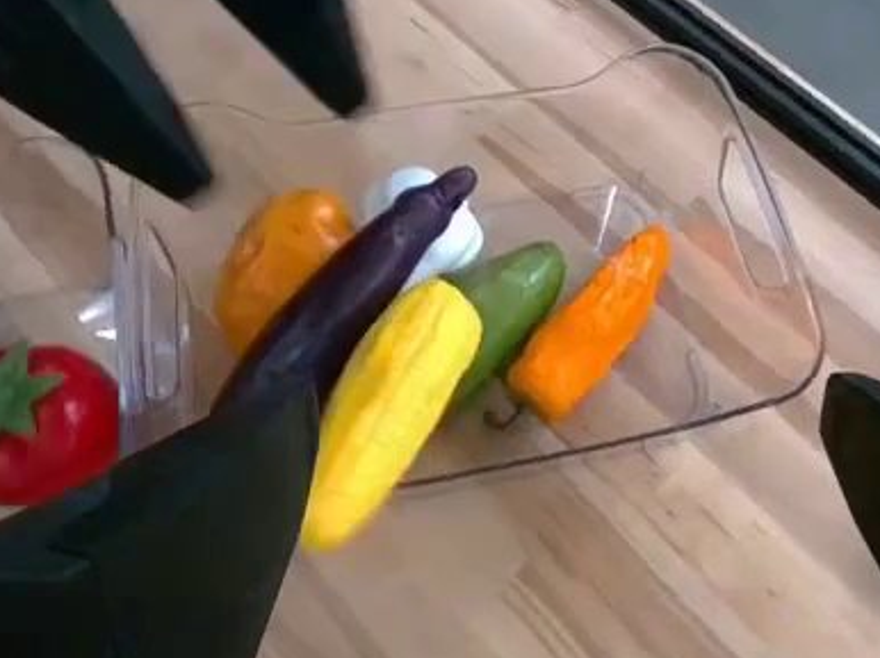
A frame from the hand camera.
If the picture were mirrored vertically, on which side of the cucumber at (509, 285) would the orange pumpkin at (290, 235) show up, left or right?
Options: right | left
left
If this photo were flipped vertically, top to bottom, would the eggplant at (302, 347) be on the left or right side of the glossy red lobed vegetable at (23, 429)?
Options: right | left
right
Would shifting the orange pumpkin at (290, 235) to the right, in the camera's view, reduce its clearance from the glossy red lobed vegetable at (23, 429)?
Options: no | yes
no
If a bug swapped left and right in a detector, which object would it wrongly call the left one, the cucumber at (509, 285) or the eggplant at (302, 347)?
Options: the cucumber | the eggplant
the cucumber
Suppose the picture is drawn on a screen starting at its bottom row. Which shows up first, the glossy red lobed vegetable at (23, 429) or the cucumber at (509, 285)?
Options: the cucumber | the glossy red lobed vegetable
the glossy red lobed vegetable
